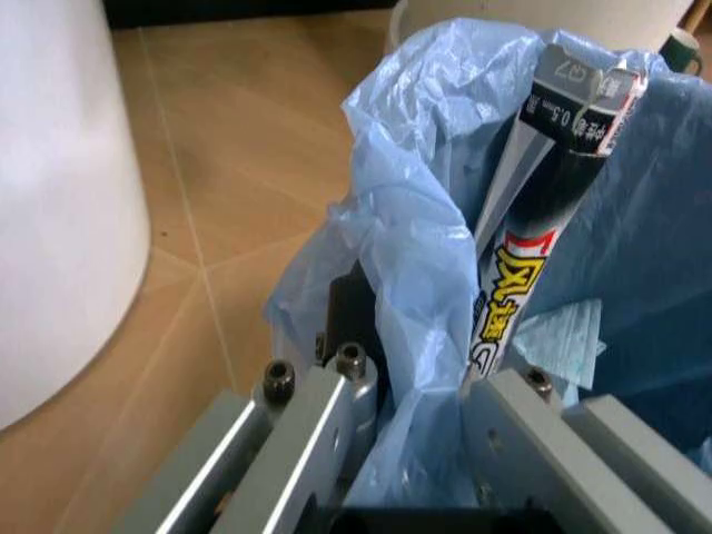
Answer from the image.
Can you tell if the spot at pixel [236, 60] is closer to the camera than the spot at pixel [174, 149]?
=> No.
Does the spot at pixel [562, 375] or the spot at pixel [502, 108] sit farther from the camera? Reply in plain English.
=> That would be the spot at pixel [562, 375].
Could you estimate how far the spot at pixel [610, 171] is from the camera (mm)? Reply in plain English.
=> 181 mm.
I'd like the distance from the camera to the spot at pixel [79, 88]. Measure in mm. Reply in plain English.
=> The spot at pixel [79, 88] sits about 274 mm away.
